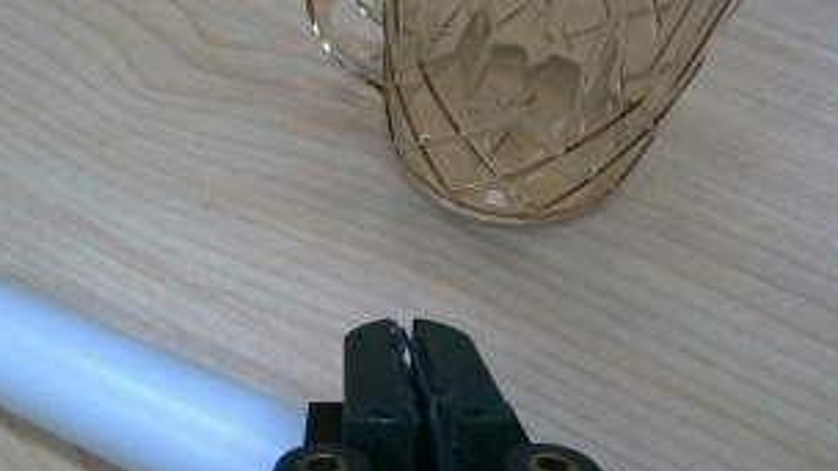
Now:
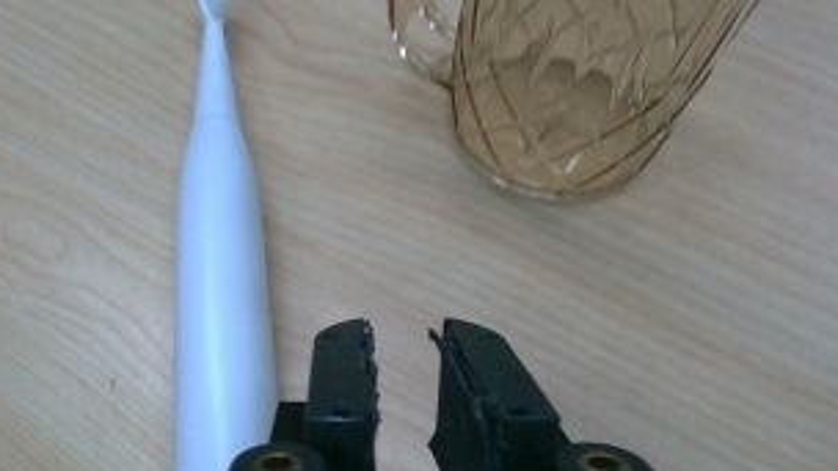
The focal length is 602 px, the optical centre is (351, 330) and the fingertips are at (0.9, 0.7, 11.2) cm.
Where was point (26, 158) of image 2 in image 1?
out of view
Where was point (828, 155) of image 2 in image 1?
out of view
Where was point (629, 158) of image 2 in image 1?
[604, 172]
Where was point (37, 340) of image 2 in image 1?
out of view
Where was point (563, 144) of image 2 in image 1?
[521, 159]
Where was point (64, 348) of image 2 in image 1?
out of view
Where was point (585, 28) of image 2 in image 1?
[537, 9]
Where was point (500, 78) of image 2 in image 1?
[433, 81]
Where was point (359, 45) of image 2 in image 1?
[281, 39]
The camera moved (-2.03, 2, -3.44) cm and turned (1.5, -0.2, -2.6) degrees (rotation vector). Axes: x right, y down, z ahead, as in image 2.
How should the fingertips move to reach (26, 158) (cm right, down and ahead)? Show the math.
In image 1: out of view, so can't triangulate
Depth ≈ 20.2 cm
Right of the camera = (x − centre x) × depth ÷ focal length = (26 − 351) × 20.2 ÷ 602 = -10.9 cm
Down from the camera = (y − centre y) × depth ÷ focal length = (158 − 330) × 20.2 ÷ 602 = -5.8 cm
Offset = (right, down, depth) − fingertips = (-10.9, -5.8, 20.2) − (0.9, 0.7, 11.2) = (-11.8, -6.5, 9.0) cm
Is that point where the fingertips would close? no
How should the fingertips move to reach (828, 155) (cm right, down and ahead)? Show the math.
In image 1: out of view, so can't triangulate
Depth ≈ 19.9 cm
Right of the camera ≈ 16.0 cm
Down from the camera ≈ -5.9 cm
Offset = (right, down, depth) − fingertips = (16.0, -5.9, 19.9) − (0.9, 0.7, 11.2) = (15.1, -6.6, 8.7) cm
Is that point where the fingertips would close? no
